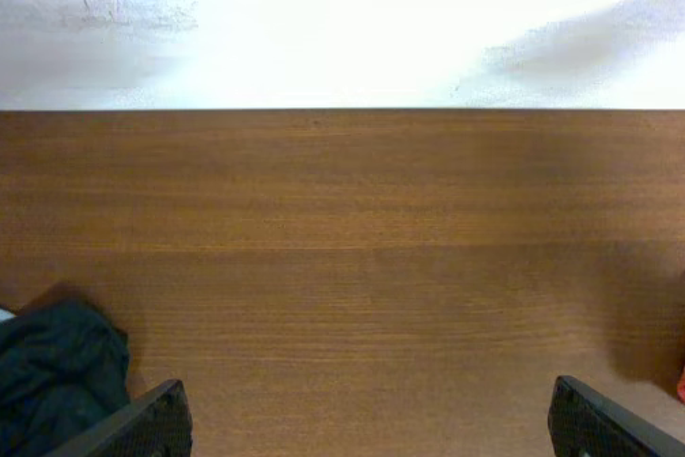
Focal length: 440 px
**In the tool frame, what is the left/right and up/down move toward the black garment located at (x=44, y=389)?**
left: 26.7 cm and down: 18.8 cm

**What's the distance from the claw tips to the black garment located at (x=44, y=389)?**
38.0 cm

